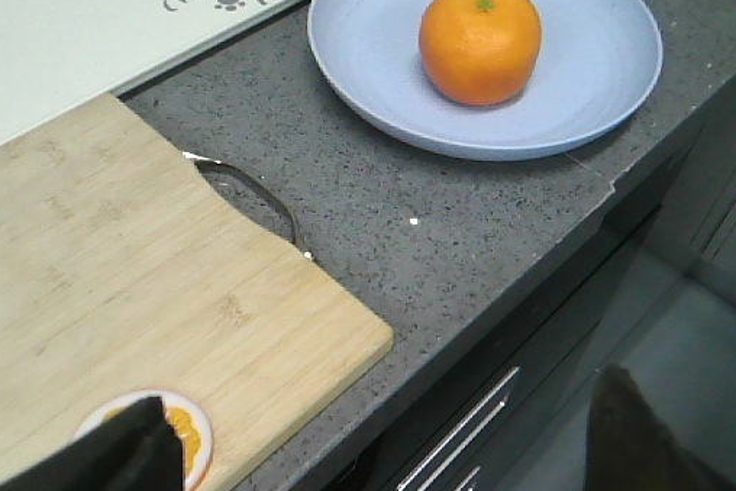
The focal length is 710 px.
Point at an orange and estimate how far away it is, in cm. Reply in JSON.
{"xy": [480, 28], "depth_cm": 40.7}
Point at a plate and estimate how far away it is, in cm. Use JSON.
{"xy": [599, 61], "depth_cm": 48.0}
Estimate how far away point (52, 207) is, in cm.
38.2
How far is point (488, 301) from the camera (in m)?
0.370
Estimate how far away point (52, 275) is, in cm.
35.8
